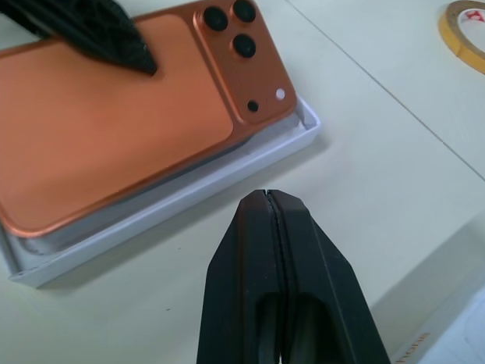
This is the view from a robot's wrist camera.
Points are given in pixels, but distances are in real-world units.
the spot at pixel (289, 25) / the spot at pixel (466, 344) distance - 270 millimeters
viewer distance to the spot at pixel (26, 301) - 143 millimeters
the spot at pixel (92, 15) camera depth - 132 millimeters
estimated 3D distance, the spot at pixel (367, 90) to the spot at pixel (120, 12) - 200 millimeters
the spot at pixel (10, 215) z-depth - 118 millimeters
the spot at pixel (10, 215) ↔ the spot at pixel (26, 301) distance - 51 millimeters
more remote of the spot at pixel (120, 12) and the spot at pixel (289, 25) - the spot at pixel (289, 25)
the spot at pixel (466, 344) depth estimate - 162 millimeters
